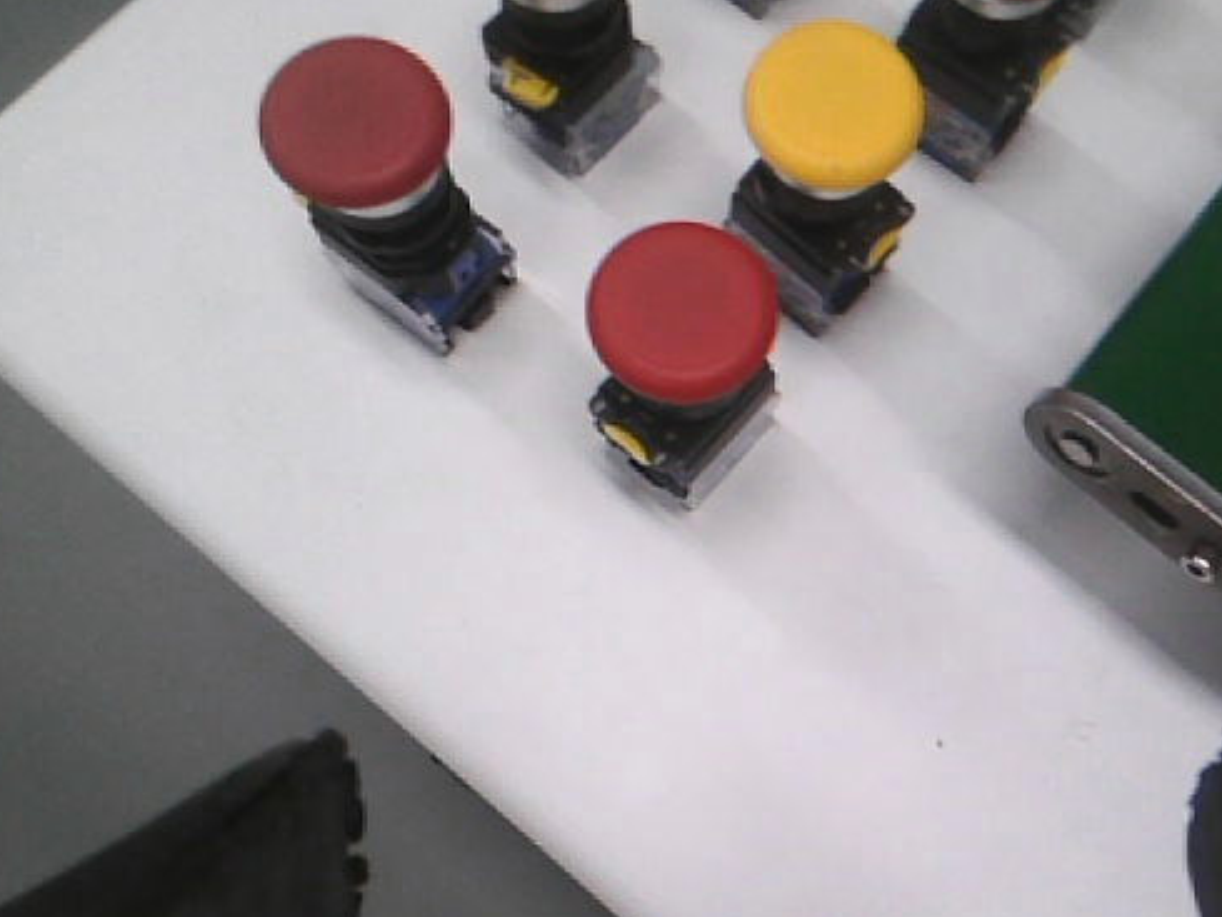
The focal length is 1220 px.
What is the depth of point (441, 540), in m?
0.302
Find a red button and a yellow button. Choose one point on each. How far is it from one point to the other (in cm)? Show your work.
Red button: pixel (351, 111), depth ≈ 24.9 cm
Yellow button: pixel (835, 103), depth ≈ 25.7 cm
Offset in the image plane ≈ 9.8 cm
Depth offset = 25.7 - 24.9 = 0.8 cm
Straight-line distance = sqrt(offset in the image plane^2 + depth offset^2) = sqrt(9.8^2 + 0.8^2) = 9.8 cm
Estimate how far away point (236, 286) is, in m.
0.316
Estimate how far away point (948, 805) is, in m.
0.293
